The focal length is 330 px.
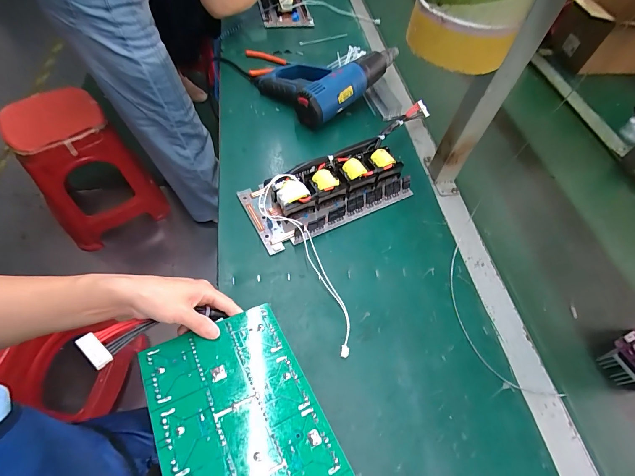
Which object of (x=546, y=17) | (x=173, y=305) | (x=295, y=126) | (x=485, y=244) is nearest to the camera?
(x=173, y=305)

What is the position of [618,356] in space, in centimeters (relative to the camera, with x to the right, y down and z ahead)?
(39.8, 15.7, 43.3)

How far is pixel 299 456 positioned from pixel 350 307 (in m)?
0.22

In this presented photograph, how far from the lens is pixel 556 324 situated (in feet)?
1.64

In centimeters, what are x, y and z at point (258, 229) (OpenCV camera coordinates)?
(-9.6, -1.4, 53.8)

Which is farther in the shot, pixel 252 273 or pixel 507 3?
pixel 252 273

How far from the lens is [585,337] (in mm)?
490

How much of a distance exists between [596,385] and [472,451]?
21.4 cm

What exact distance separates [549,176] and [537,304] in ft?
0.97

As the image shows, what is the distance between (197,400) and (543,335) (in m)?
0.48

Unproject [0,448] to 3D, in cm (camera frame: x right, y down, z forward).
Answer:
(-15.6, 10.4, 16.1)

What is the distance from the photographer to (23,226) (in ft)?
4.48

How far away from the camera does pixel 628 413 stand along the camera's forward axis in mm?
432

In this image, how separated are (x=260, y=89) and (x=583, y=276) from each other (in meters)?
0.72

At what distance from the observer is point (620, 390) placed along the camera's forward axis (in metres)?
0.45

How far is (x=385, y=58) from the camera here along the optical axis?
2.345ft

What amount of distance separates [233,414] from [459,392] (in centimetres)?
29.4

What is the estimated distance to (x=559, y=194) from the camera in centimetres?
63.5

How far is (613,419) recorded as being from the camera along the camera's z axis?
1.405 ft

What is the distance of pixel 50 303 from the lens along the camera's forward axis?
0.30m

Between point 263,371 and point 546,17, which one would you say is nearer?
point 263,371

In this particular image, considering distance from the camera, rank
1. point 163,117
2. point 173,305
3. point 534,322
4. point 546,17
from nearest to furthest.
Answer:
point 173,305, point 546,17, point 534,322, point 163,117

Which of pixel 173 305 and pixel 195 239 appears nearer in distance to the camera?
pixel 173 305
